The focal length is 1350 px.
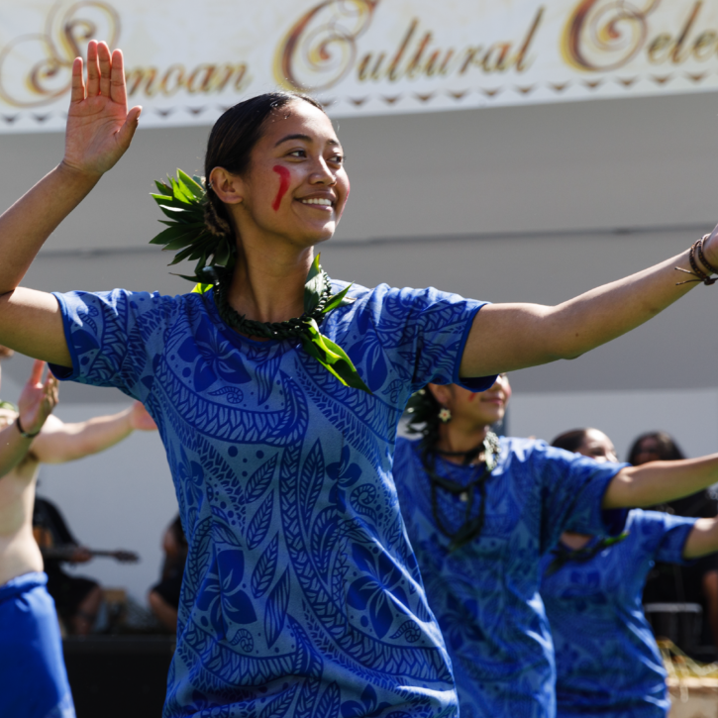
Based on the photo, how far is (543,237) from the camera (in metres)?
11.2

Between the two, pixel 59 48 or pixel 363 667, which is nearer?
pixel 363 667

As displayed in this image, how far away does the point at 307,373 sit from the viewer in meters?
2.13

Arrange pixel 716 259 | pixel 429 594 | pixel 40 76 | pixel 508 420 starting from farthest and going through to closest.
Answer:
pixel 508 420, pixel 40 76, pixel 429 594, pixel 716 259

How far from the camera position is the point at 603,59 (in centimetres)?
894

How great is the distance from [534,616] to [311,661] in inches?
74.2

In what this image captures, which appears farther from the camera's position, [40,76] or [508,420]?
[508,420]

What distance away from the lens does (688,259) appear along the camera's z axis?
1941 mm

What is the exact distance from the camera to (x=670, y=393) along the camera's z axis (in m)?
12.0

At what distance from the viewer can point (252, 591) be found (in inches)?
80.9

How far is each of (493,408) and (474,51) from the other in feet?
18.7

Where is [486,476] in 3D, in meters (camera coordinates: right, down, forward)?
(0.37, 0.34, 3.88)

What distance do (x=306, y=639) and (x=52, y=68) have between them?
8.33 metres

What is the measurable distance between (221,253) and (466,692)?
5.87ft

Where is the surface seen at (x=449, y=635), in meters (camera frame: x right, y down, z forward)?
(0.25, 0.76, 3.76)

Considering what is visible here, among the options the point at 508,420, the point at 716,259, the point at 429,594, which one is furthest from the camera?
the point at 508,420

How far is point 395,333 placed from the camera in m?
2.19

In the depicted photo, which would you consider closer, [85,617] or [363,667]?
[363,667]

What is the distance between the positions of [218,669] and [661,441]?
18.7ft

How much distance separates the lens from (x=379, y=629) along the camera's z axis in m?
2.07

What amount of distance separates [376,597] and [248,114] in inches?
33.2

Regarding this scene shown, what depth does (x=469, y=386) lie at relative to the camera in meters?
2.21

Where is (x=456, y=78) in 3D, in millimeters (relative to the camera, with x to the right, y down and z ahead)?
(664, -1916, 9167)
